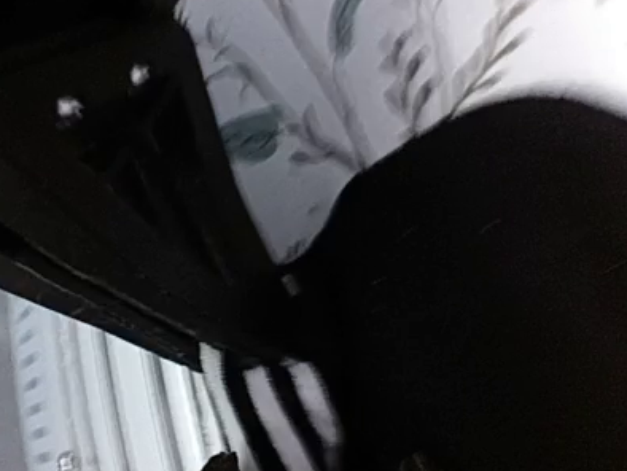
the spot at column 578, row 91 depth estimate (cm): 10
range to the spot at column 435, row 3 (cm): 12
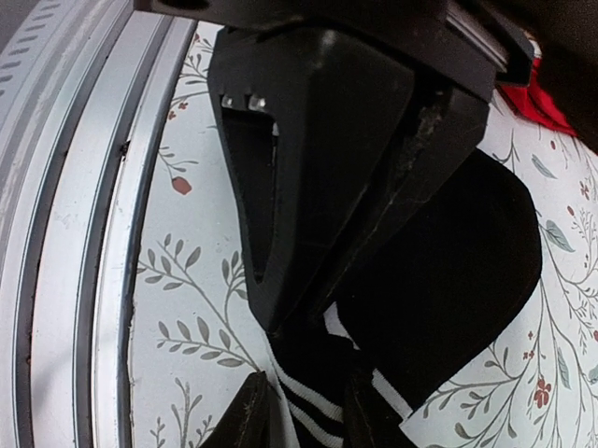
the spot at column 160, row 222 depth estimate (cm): 11
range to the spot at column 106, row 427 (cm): 8
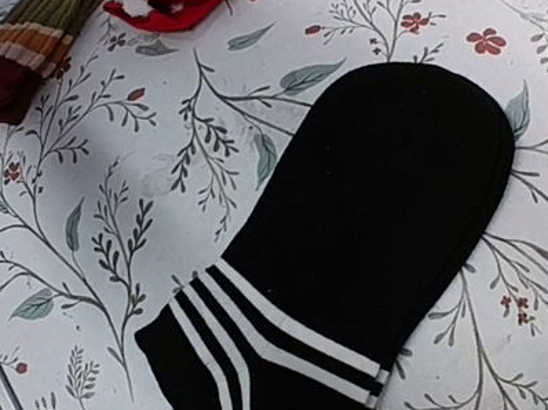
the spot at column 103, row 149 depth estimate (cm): 24
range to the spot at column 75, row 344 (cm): 20
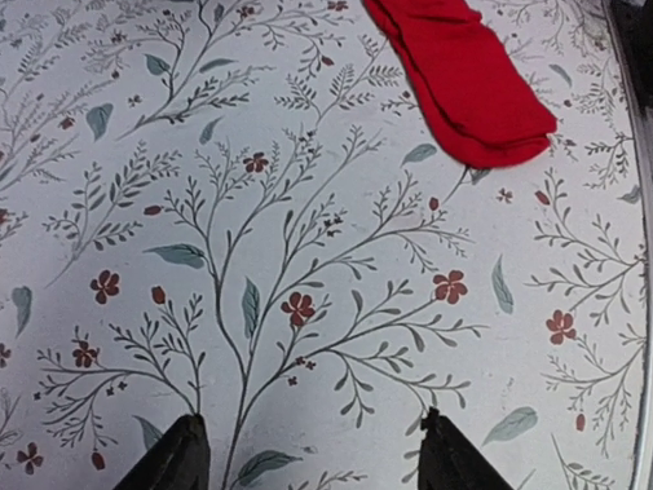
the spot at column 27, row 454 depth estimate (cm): 15
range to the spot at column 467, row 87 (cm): 27
